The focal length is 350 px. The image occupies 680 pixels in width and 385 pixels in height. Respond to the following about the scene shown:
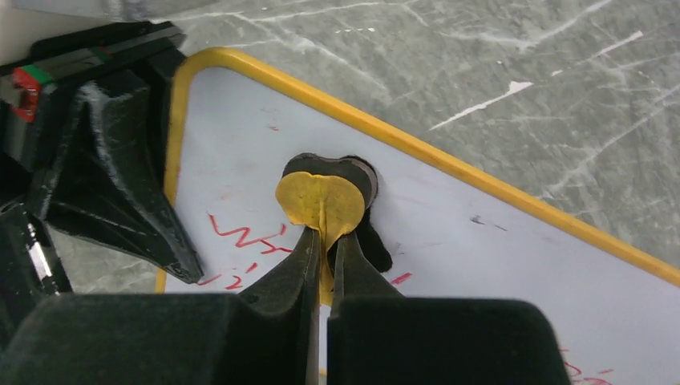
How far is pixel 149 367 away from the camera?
0.029m

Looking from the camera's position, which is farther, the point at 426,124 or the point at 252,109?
the point at 426,124

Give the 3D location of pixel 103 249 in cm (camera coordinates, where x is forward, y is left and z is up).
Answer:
(29.2, 20.5, -4.9)

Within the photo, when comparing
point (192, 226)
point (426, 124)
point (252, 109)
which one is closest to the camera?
point (252, 109)

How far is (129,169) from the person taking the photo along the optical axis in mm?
144

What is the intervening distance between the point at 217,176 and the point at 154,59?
53 millimetres

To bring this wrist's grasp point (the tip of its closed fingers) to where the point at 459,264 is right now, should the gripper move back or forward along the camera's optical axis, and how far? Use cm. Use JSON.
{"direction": "forward", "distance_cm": 2.0}

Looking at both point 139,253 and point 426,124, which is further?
point 426,124

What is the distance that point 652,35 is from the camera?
0.307m

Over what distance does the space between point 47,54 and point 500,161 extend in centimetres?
29.9

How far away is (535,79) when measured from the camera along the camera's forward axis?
304mm

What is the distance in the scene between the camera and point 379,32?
0.996 ft

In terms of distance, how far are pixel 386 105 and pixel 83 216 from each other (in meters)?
0.227

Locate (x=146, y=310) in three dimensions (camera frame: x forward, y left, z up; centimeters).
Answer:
(3.2, 1.9, -1.1)

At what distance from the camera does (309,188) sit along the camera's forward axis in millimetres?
127

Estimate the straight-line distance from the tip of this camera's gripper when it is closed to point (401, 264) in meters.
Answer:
0.042

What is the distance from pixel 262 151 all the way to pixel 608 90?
32.0cm

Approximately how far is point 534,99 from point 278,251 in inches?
10.30

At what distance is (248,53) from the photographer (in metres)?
0.301

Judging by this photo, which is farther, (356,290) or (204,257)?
(204,257)

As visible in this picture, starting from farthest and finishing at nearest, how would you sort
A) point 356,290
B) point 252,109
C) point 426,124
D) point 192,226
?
point 426,124 → point 192,226 → point 252,109 → point 356,290

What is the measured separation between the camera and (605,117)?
0.303m

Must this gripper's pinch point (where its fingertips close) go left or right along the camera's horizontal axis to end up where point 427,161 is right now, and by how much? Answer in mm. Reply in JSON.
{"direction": "right", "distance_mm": 38}

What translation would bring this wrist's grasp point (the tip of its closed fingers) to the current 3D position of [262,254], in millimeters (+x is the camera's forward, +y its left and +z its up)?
(28, 37, -14)

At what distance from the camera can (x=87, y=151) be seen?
0.465 feet

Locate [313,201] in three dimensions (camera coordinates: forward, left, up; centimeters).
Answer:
(12.7, 1.2, -0.4)

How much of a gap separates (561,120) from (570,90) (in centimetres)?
2.9
